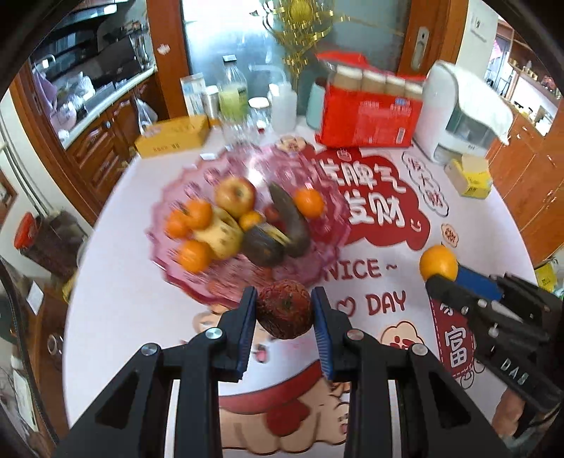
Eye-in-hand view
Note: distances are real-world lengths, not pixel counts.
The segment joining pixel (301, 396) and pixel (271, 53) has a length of 726 millimetres.
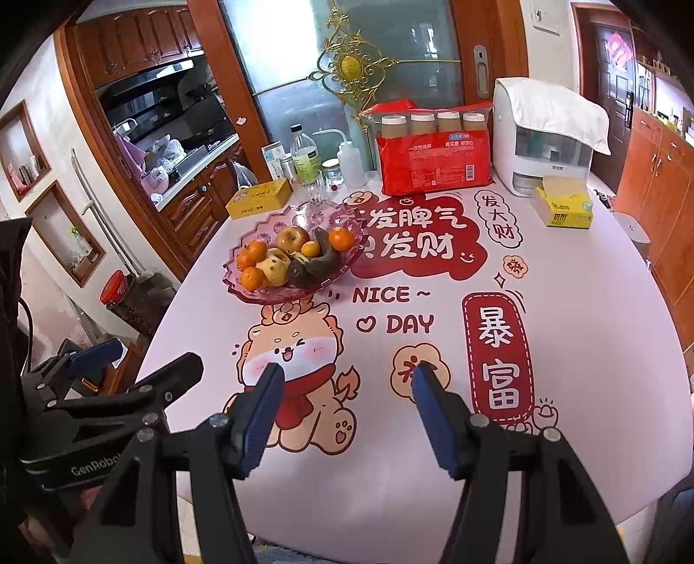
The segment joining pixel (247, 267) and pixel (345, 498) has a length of 405 millimetres.
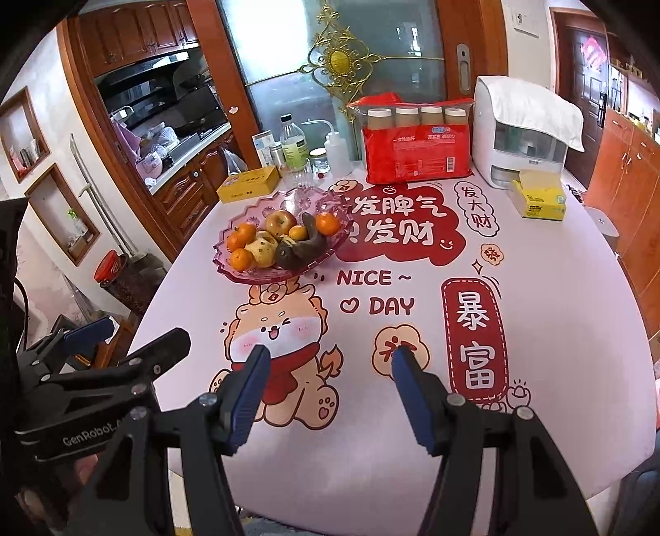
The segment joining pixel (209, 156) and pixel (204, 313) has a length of 1616 millimetres.
